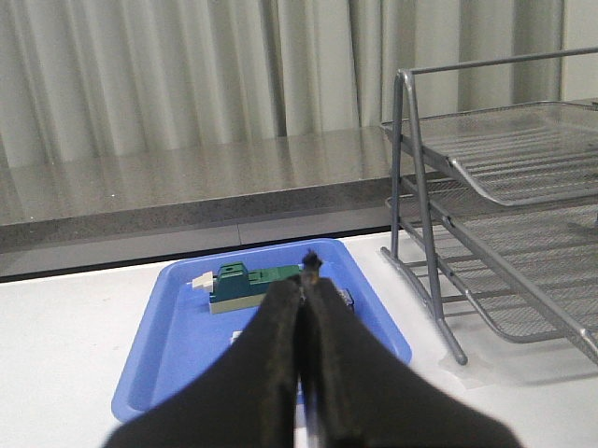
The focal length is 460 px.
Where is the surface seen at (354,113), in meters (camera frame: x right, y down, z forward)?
(0.160, -0.262, 1.337)

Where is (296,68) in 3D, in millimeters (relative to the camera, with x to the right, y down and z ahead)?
(-9, -385, 1312)

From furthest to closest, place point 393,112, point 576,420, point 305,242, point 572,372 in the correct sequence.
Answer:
point 305,242
point 393,112
point 572,372
point 576,420

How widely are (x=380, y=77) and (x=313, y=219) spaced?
707 mm

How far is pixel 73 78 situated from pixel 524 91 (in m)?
1.31

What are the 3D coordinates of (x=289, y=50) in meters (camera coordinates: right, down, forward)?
(-0.030, -0.426, 1.284)

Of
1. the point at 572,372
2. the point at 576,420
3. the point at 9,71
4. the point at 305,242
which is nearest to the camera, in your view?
the point at 576,420

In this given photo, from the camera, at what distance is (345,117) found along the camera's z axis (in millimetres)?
1339

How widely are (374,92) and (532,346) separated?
3.266 ft

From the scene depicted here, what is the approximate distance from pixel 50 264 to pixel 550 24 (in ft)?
4.49

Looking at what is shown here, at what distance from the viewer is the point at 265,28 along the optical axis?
50.30 inches

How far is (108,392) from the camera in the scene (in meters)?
0.46

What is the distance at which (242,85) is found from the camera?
1332mm

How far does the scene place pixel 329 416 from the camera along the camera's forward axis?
0.07m

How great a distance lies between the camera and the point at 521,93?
139.5cm

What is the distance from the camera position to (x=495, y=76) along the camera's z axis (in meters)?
1.37

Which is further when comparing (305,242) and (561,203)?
(305,242)

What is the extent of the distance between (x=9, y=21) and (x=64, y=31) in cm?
13.2

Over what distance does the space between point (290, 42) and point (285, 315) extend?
127.0cm

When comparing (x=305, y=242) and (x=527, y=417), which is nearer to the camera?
(x=527, y=417)

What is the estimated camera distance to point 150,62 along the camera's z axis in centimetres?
127.2

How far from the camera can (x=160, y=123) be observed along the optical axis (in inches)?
52.53

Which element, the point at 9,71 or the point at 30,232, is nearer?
the point at 30,232
